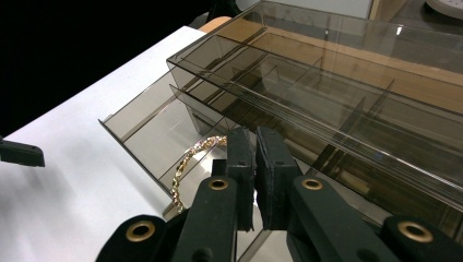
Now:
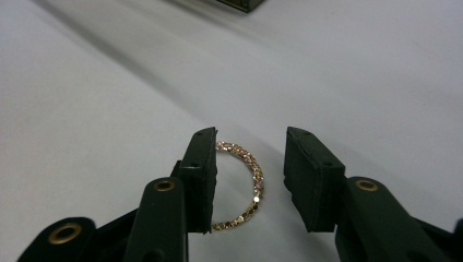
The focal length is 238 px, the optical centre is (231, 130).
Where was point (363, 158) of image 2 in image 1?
out of view
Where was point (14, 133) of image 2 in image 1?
out of view
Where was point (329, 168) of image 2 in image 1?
on the gripper
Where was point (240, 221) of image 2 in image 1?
out of view
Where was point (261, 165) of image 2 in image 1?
out of view
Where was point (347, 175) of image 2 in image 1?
on the gripper
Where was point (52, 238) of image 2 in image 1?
on the gripper
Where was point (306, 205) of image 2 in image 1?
on the gripper
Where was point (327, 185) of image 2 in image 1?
on the gripper
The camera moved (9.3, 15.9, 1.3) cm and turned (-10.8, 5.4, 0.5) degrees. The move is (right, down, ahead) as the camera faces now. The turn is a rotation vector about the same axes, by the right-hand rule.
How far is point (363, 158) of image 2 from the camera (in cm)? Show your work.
Same point in image 1: out of view, so can't triangulate
Depth ≈ 11.6 cm
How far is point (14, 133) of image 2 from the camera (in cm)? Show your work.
Same point in image 1: out of view, so can't triangulate
Depth ≈ 14.8 cm
